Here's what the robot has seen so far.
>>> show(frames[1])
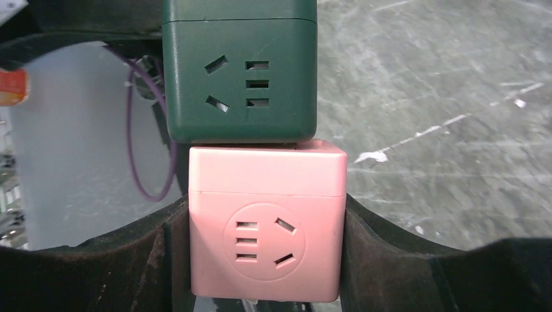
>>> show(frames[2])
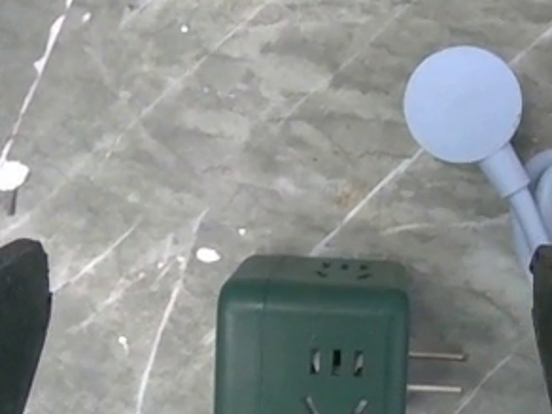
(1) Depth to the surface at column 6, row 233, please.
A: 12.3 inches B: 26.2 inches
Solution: A
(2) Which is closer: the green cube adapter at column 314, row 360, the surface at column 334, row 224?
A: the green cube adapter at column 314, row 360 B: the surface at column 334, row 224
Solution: A
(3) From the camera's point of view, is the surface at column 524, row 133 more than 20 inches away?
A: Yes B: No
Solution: B
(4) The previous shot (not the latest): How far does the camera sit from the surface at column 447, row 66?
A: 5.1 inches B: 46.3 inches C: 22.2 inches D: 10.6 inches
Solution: D
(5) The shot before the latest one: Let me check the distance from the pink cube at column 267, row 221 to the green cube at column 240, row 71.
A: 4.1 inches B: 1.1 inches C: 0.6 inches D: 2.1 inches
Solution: D
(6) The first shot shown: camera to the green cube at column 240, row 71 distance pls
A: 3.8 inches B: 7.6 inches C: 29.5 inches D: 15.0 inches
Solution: A
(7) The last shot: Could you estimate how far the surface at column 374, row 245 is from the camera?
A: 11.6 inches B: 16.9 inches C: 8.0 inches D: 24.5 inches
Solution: A
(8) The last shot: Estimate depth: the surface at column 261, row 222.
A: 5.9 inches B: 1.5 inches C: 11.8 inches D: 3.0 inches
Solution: C
